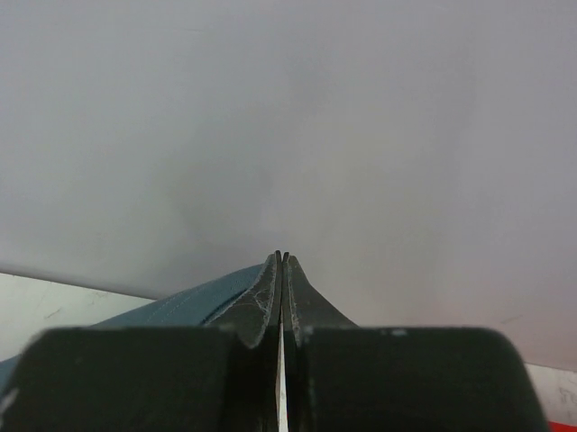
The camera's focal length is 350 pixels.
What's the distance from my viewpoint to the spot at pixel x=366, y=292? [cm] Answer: ~25.6 cm
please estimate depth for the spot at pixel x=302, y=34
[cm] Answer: ~11.4 cm
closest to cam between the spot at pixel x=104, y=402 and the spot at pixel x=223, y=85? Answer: the spot at pixel x=104, y=402
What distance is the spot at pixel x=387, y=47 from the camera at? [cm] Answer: ~11.4 cm
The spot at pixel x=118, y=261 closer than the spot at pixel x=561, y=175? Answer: nope
